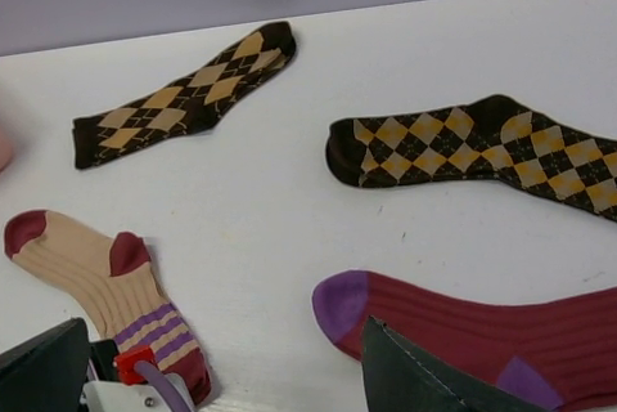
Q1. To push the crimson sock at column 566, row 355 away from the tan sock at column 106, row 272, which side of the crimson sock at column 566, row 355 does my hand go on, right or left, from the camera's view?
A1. left

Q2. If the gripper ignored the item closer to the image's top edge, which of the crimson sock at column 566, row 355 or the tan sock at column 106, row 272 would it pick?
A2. the crimson sock

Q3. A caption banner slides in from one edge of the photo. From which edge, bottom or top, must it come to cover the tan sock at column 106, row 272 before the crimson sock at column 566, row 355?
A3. top

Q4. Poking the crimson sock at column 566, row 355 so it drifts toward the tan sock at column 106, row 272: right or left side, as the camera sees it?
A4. right

